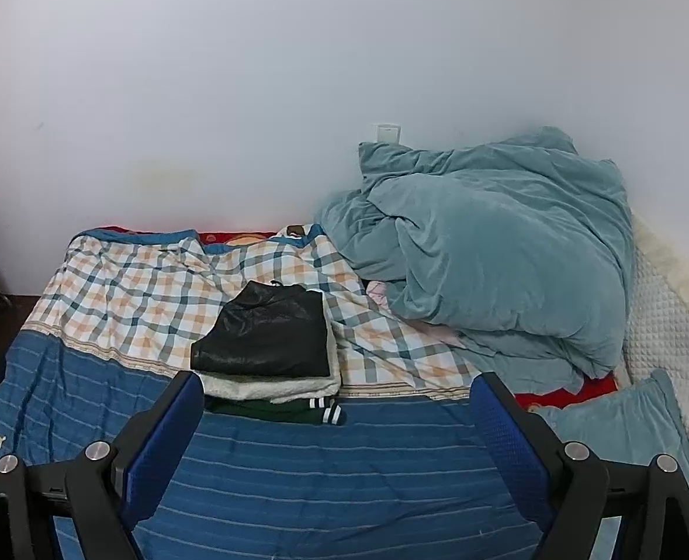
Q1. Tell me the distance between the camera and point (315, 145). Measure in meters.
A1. 1.244 m

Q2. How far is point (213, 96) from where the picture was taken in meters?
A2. 1.096 m

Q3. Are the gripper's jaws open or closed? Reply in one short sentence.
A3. The gripper is open.

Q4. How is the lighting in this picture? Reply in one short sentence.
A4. The lighting is soft and somewhat dim, but the scene is still easy to see.

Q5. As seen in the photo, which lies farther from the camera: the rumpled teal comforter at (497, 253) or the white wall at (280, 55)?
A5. the white wall

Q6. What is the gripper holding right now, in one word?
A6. Nothing

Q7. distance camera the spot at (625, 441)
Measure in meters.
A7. 0.608 m

